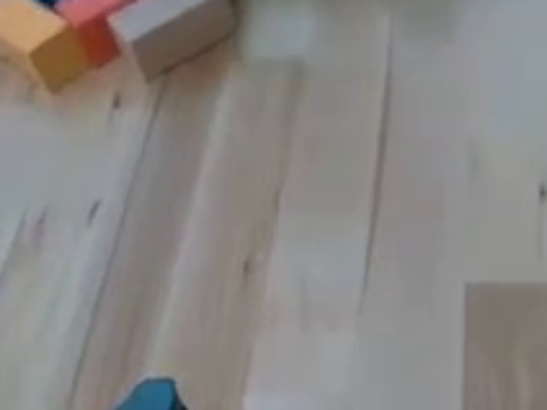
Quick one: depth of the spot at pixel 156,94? Roughly 47.3 cm
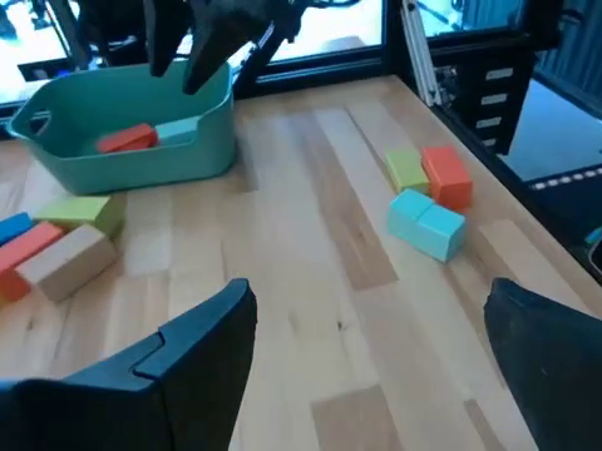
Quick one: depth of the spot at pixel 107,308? Roughly 32.8 cm
